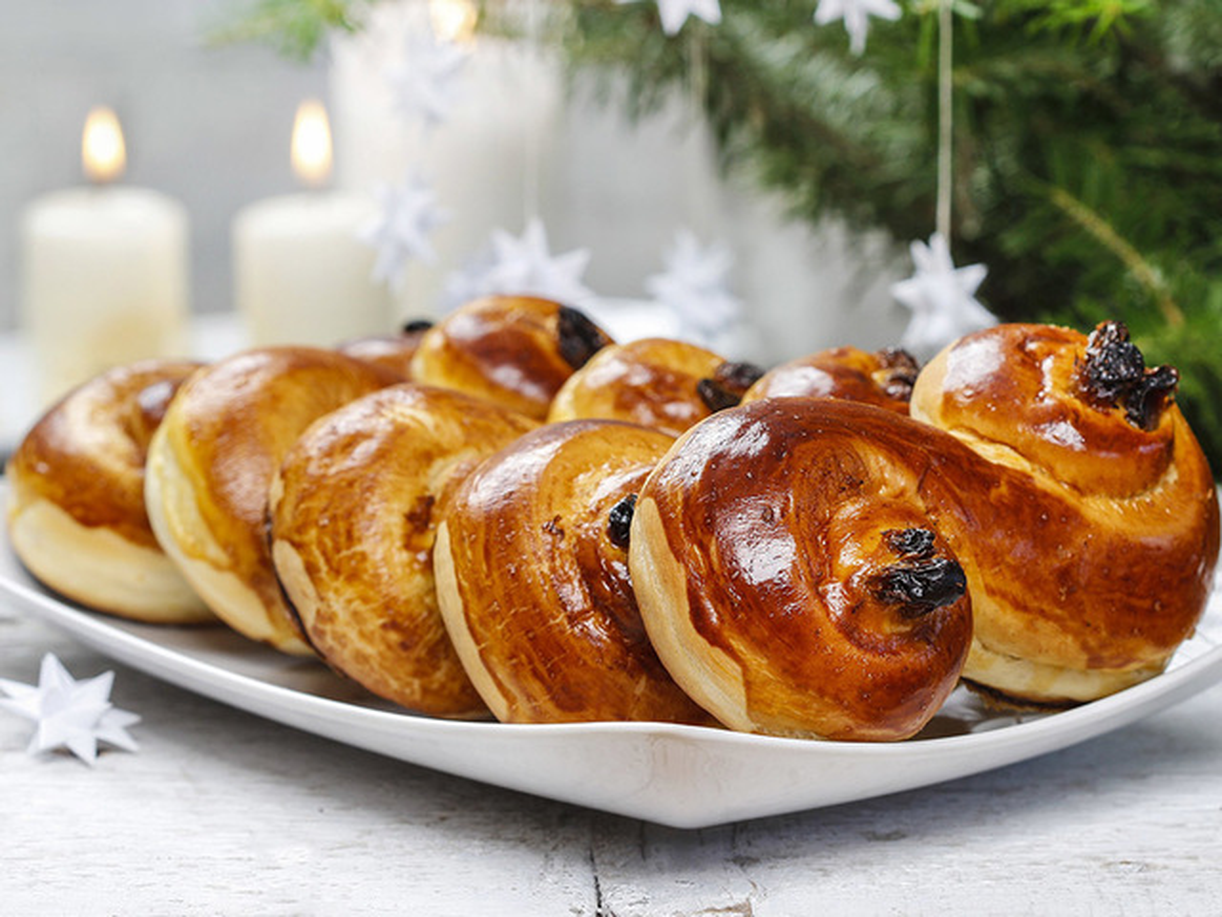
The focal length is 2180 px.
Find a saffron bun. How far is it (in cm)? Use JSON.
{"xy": [1075, 507], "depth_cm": 44.3}
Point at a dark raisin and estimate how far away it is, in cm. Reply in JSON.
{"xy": [923, 585], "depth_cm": 40.7}
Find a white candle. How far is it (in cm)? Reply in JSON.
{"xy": [102, 270], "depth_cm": 82.7}
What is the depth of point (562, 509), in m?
0.445
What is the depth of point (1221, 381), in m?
0.598
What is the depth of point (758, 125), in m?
0.734
